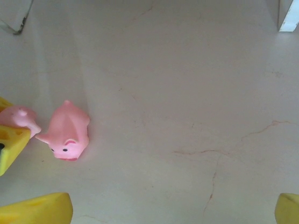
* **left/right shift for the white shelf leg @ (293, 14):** Right: 9 cm
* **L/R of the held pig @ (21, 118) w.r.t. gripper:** Left
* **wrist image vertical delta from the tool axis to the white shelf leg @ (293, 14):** Up: 8 cm
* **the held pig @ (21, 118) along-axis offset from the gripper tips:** 9 cm
